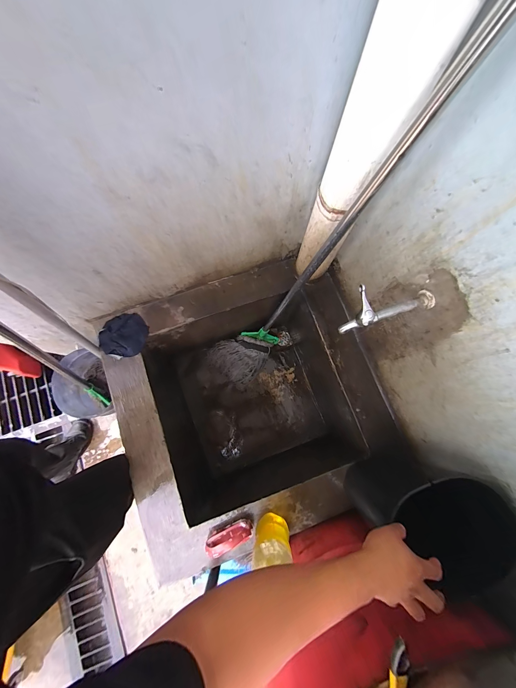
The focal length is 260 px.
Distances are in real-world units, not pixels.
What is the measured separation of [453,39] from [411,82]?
50mm

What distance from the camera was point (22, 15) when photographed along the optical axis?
238 millimetres

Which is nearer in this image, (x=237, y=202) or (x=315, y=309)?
(x=237, y=202)

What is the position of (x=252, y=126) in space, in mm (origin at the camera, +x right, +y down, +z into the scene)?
(-9, -353, 416)

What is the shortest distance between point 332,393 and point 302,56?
1108mm

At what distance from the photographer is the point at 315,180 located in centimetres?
58.3

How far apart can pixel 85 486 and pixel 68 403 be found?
0.50 metres

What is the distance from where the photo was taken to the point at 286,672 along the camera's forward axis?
0.47 m

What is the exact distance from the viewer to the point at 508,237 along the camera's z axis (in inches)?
13.77

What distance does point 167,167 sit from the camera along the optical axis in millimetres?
436

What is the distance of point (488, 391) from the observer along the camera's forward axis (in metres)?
0.46

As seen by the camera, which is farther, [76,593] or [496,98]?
[76,593]

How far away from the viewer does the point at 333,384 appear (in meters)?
1.22

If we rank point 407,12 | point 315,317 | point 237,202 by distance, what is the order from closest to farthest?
point 407,12, point 237,202, point 315,317

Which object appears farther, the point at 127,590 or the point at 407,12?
the point at 127,590

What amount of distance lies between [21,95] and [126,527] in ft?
4.78

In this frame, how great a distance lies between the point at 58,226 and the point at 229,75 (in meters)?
0.38

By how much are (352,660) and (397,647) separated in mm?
112

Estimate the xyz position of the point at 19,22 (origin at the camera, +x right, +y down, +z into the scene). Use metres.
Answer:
(-0.225, -0.304, 0.242)

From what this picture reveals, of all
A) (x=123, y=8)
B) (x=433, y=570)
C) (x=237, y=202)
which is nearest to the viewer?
(x=123, y=8)

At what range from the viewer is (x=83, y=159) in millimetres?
380

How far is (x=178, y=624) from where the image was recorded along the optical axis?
29.7cm

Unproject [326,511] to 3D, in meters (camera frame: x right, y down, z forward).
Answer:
(0.201, 0.490, 0.749)
